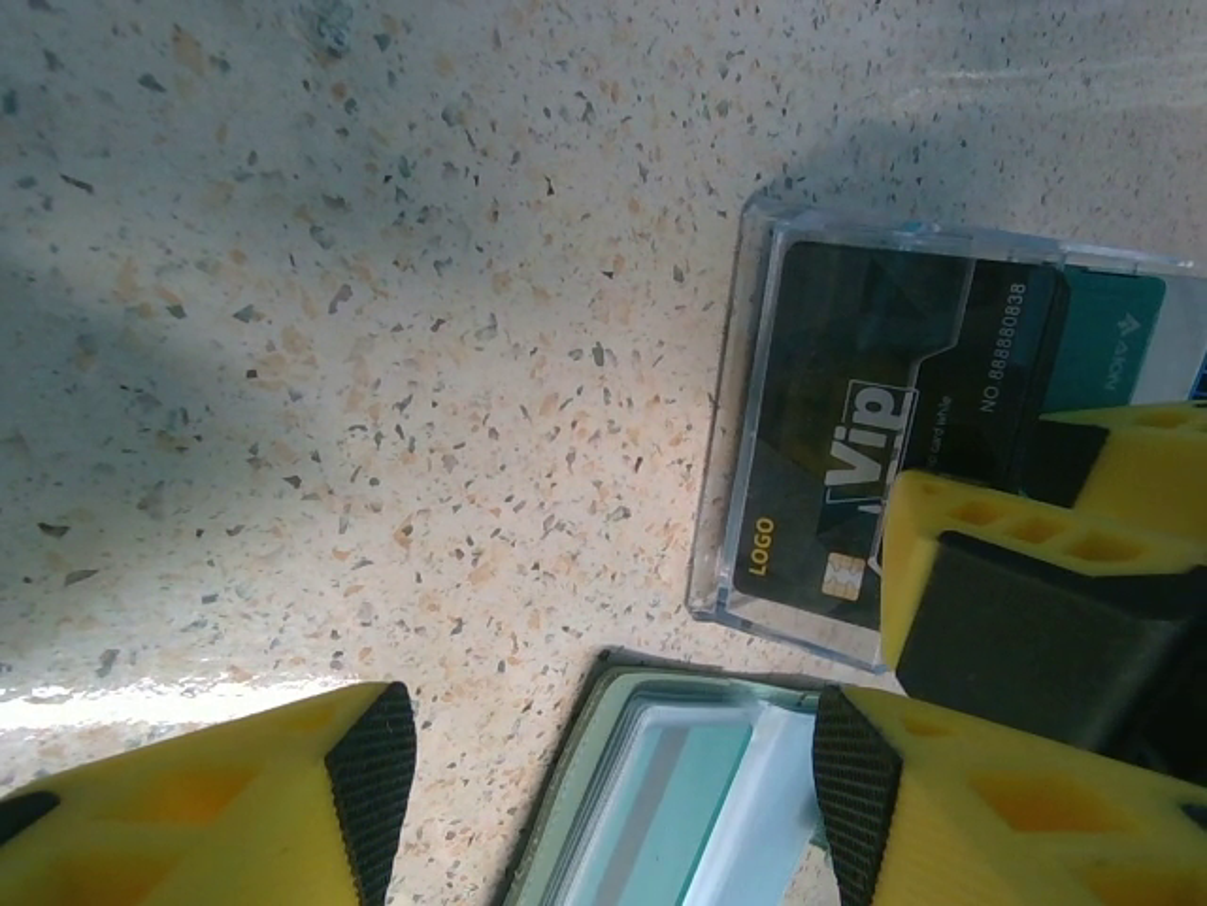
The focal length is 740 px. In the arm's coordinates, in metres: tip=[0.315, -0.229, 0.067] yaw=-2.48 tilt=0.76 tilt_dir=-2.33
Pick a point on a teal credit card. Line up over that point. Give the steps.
Teal credit card: pixel (1113, 306)
Spot straight below the gripper: (399, 560)
Gap right in the picture ≈ 0.147 m
Gap up in the picture ≈ 0.035 m
Picture right, in the arm's axes = (cos(yaw), sin(yaw)) = (cos(-2.48), sin(-2.48)) = (-0.789, -0.614)
Picture up, in the arm's axes = (-sin(yaw), cos(yaw)) = (0.614, -0.789)
Move = gap right × picture right + gap up × picture up = 0.147 × (-0.789, -0.614) + 0.035 × (0.614, -0.789) = (-0.094, -0.118) m
Target = tip + move = (0.315, -0.229) + (-0.094, -0.118) = (0.221, -0.347) m
Distance to move = √((-0.094)² + (-0.118)²) = 0.151 m
Already lined up (within 0.02 m)? 0.151 ≥ 0.02, so no
